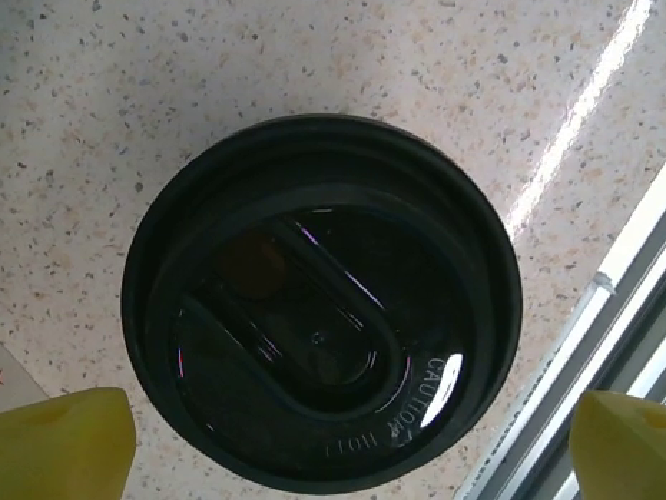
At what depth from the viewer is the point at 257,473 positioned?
129 millimetres

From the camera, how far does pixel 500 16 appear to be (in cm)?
20.3

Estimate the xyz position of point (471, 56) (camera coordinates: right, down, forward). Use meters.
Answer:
(0.053, -0.074, 0.208)

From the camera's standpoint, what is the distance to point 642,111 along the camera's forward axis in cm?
21.2

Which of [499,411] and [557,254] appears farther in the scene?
[499,411]

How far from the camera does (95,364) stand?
254 millimetres

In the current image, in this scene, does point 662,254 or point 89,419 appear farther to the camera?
point 662,254

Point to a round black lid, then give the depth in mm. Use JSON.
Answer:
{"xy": [322, 301], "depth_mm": 112}

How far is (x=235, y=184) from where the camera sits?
0.354ft

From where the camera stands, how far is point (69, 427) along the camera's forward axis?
0.255ft

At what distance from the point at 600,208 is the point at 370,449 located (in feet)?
0.505

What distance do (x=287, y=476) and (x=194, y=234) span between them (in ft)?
0.205

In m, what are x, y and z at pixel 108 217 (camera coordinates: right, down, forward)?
(-0.093, -0.014, 0.232)

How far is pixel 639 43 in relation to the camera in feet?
0.669

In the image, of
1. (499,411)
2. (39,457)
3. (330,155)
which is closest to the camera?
(39,457)

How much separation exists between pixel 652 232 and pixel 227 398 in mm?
206

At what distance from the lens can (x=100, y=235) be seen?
23.5 centimetres
